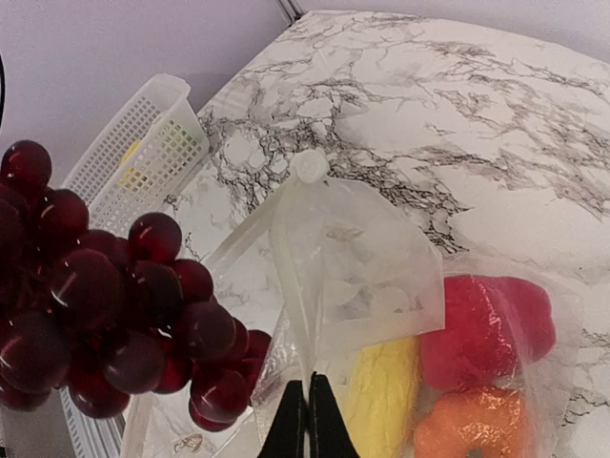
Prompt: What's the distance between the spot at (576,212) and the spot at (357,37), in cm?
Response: That's roughly 41 centimeters.

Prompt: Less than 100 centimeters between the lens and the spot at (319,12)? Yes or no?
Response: yes

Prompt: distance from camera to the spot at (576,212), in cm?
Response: Looks like 20 centimeters.

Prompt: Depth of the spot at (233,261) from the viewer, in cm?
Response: Depth: 33 centimeters.

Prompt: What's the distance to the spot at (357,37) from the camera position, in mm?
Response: 461 millimeters, roughly.

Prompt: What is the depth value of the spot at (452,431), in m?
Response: Estimated at 0.15 meters.

